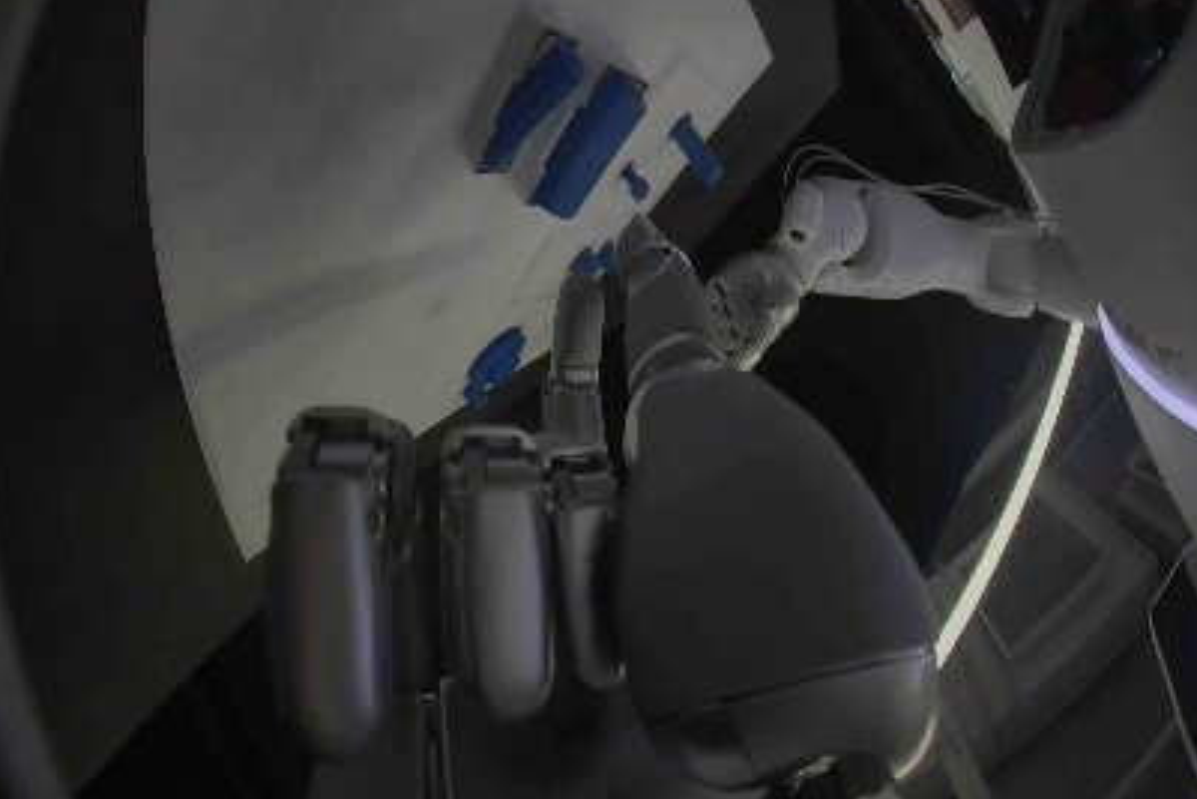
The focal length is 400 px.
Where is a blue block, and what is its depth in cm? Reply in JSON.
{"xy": [594, 139], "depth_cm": 16.0}
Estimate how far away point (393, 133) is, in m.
0.111
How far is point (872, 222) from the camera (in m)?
0.435
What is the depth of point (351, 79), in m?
0.084
